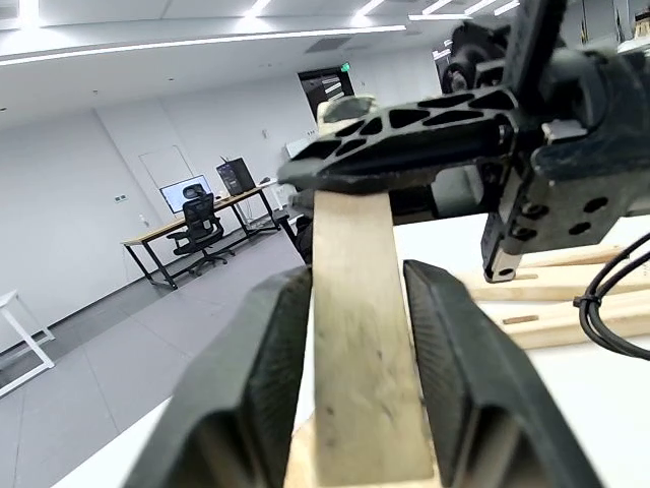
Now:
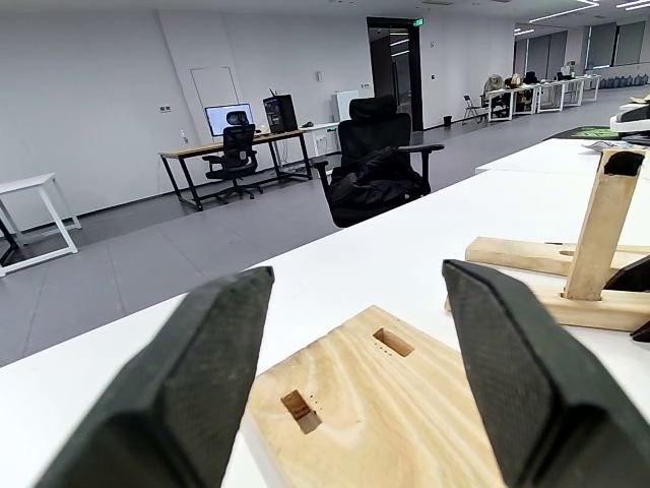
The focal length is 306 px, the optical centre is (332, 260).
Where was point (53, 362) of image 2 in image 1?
out of view
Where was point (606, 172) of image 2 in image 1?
moved
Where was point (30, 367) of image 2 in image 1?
out of view
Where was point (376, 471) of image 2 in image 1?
out of view
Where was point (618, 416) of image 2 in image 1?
on the gripper
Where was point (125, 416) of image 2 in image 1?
on the gripper
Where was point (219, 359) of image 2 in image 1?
on the gripper
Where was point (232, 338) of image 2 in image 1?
on the gripper
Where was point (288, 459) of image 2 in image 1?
out of view
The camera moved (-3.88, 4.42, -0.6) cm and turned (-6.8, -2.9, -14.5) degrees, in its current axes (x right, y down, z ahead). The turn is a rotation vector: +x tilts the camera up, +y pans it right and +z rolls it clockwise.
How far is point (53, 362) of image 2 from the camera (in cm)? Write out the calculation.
Match in image 1: out of view, so can't triangulate
Depth ≈ 33.4 cm
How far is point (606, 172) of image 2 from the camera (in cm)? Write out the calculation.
Match in image 1: it moved, so can't triangulate
Depth ≈ 22.3 cm
